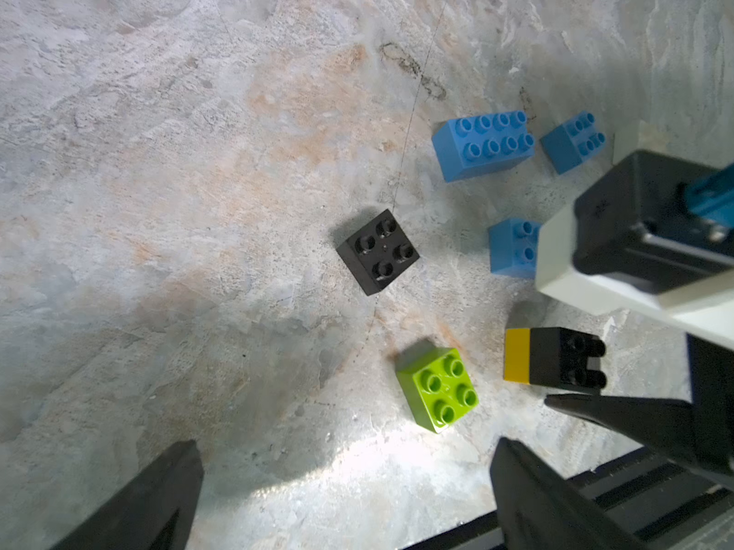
> Please say if the lime green brick at pixel column 436, row 387 is on the left or right of the tool.
A) right
B) left
A
> What is the projected distance from the fingertips to the long blue brick at pixel column 483, row 142 along the approach direction?
A) 155 millimeters
B) 75 millimeters
A
> Looking at the image, how far left or right of the fingertips is the long blue brick at pixel column 483, row 142?
A) 91 millimeters right
B) 91 millimeters left
A
> the move, not forward, that aims the claw at the black square brick at pixel column 379, row 250?
A) 18 millimeters right / 26 millimeters down
B) 18 millimeters right / 26 millimeters up
B
